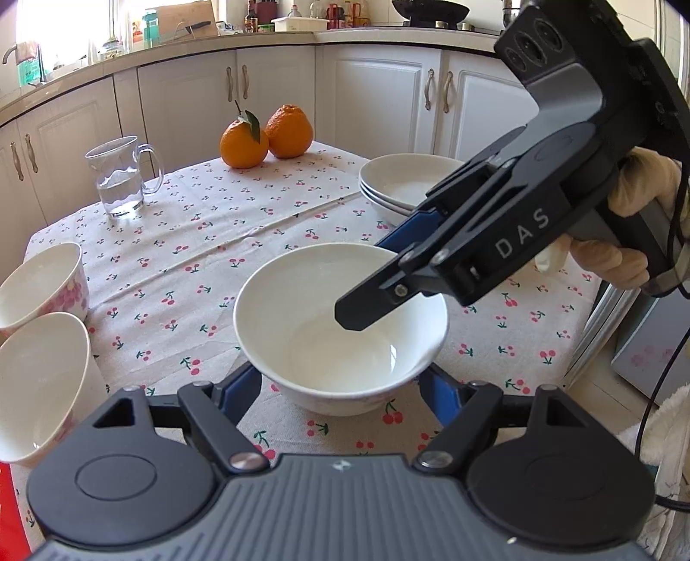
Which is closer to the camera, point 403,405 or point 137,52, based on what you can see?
point 403,405

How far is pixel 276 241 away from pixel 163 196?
0.227m

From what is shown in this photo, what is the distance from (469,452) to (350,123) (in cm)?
134.4

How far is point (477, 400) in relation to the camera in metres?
0.085

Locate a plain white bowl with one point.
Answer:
(302,336)

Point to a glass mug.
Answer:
(118, 177)

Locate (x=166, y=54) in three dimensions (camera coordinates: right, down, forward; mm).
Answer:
(-576, -772, 722)

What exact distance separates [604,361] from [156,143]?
1.737 metres

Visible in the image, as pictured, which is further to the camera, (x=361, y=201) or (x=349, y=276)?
(x=361, y=201)

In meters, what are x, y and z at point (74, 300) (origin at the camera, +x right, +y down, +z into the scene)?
(-0.204, 0.008, 0.183)

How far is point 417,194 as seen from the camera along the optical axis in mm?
390

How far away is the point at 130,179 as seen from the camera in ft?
1.107

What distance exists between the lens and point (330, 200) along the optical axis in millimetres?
381

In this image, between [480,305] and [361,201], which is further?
[361,201]

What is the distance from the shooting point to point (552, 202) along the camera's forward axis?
78mm

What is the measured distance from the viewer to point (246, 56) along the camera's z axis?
94.0 cm

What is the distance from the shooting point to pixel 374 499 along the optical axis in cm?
4.7

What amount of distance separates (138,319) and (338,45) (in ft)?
4.208

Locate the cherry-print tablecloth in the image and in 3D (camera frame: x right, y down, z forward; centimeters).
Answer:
(224, 242), at (-11.6, -4.7, 30.1)

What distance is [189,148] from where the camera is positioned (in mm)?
1020
